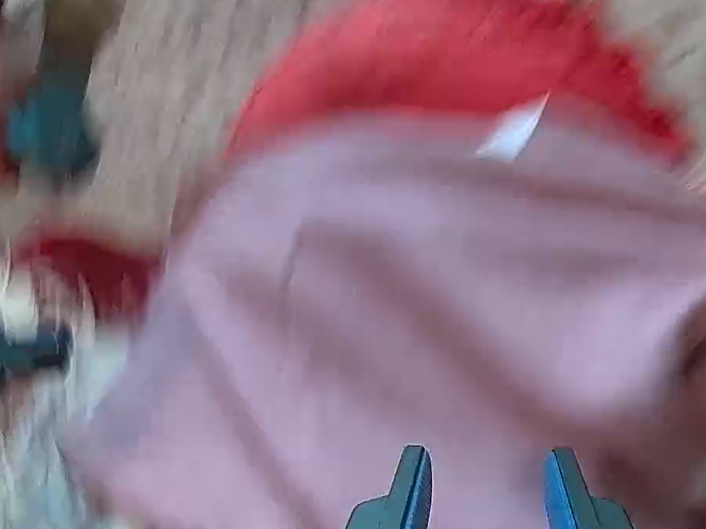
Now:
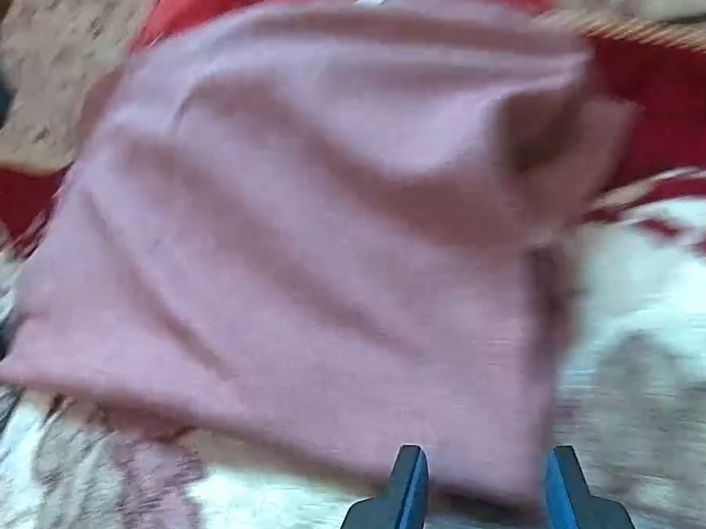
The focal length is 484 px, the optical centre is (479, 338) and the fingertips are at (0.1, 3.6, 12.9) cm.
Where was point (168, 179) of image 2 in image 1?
[280, 324]
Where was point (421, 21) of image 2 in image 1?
[572, 184]
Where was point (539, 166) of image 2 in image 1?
[698, 371]
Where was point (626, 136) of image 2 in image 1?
out of view
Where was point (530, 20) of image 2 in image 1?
[678, 180]
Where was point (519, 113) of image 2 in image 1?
[694, 320]
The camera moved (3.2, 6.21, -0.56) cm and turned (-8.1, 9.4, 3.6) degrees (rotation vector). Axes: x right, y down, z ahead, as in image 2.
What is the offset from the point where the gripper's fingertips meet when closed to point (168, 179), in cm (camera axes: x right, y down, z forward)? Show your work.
Match in image 1: (280, 324)
Lens distortion: too large to triangulate
Depth ≈ 22.6 cm
Right of the camera ≈ -18.0 cm
Down from the camera ≈ -9.2 cm
From the fingertips = (right, down, depth) − fingertips = (-18.0, -9.2, 22.6) − (0.1, 3.6, 12.9) = (-18.1, -12.8, 9.7) cm
Between the fingers? no
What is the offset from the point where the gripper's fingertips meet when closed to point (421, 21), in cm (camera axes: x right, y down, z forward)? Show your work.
Match in image 1: (572, 184)
Lens distortion: too large to triangulate
Depth ≈ 22.0 cm
Right of the camera ≈ -3.1 cm
Down from the camera ≈ -17.2 cm
From the fingertips = (right, down, depth) − fingertips = (-3.1, -17.2, 22.0) − (0.1, 3.6, 12.9) = (-3.2, -20.8, 9.1) cm
Between the fingers? no
